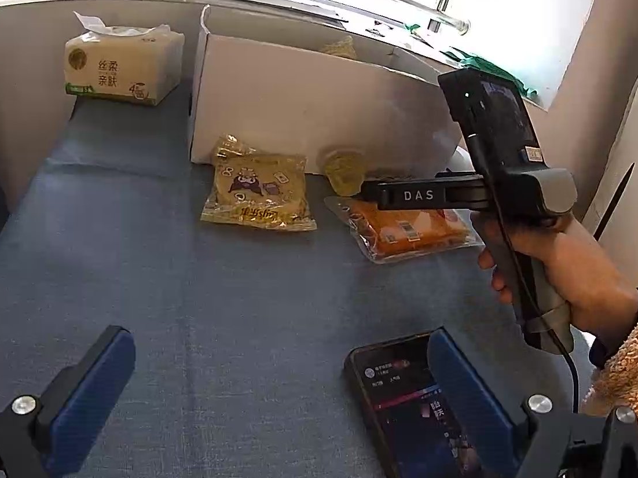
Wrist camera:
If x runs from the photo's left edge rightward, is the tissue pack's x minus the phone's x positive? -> No.
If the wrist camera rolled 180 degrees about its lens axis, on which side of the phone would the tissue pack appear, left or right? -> Right.
